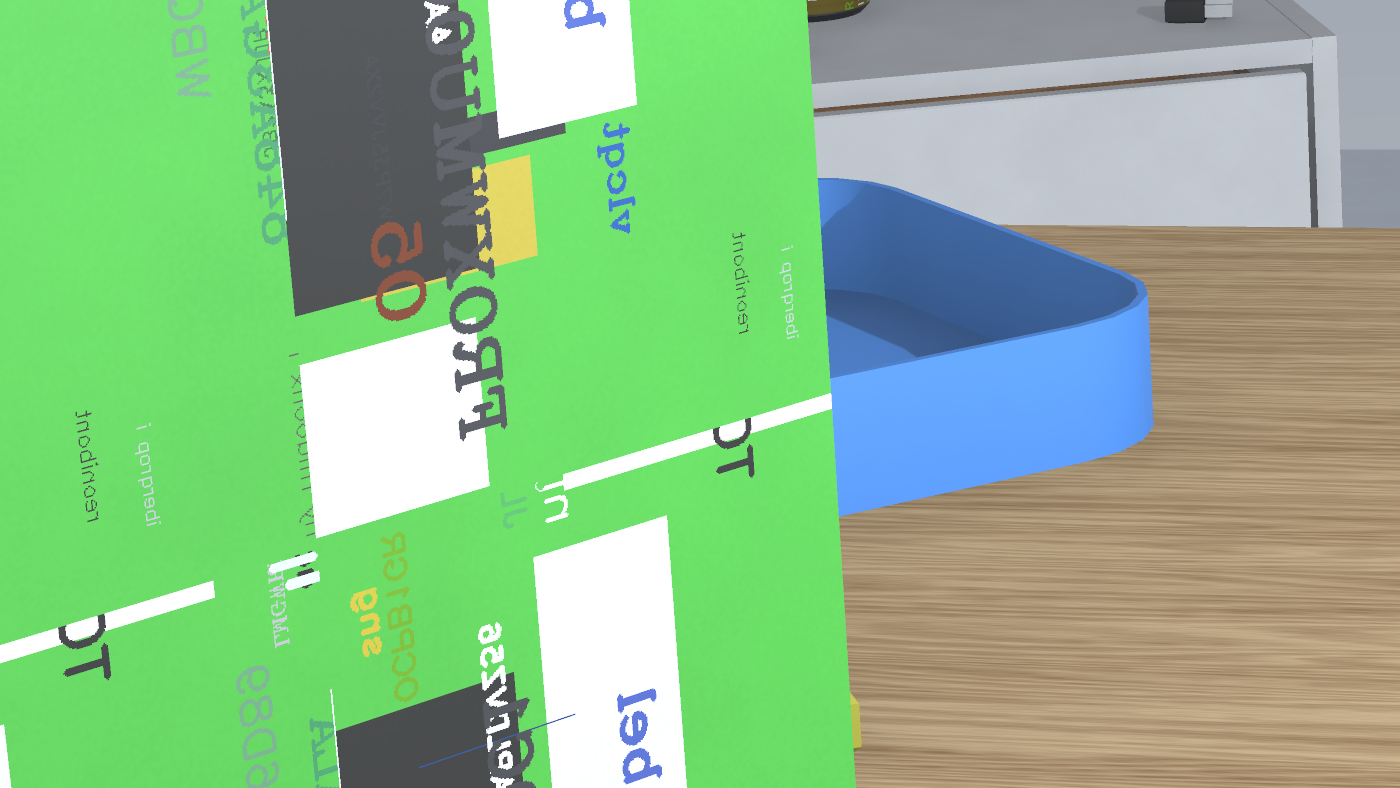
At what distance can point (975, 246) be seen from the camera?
51.93 inches

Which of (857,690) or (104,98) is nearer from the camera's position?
(104,98)

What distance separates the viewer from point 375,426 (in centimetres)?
61.8

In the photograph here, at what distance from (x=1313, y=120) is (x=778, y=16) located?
185.7 centimetres

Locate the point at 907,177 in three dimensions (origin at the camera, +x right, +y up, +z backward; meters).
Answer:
(0.108, 0.112, -2.448)

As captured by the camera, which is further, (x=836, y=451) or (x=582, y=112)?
(x=836, y=451)

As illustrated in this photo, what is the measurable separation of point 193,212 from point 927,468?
0.612 metres

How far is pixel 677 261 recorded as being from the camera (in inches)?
25.46

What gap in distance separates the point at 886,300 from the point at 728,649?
707 mm

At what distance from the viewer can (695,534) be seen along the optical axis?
2.157 feet

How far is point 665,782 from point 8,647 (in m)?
0.113

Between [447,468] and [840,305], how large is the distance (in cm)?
74.4

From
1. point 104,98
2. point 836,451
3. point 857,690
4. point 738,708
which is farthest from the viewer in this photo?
point 836,451

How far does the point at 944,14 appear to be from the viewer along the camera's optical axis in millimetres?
2588

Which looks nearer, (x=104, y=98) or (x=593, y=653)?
(x=104, y=98)

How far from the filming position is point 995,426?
3.932 ft

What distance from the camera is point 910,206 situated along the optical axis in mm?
1349

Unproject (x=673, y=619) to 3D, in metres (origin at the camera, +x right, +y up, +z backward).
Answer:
(-0.004, -0.031, -0.658)

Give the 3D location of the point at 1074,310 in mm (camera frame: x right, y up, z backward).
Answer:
(101, 23, -1276)

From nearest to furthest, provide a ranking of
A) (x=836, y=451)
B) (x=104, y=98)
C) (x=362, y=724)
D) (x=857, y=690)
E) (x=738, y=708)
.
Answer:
(x=104, y=98) < (x=362, y=724) < (x=738, y=708) < (x=857, y=690) < (x=836, y=451)

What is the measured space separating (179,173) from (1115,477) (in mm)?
633

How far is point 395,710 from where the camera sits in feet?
2.062

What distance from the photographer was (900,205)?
135.5 cm
